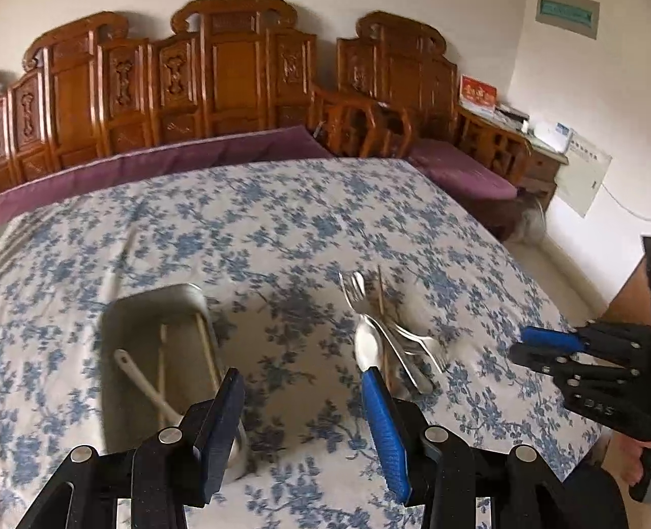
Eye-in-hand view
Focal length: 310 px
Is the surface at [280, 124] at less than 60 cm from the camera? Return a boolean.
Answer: False
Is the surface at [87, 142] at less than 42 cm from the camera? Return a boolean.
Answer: False
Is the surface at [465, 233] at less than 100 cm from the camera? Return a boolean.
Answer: True
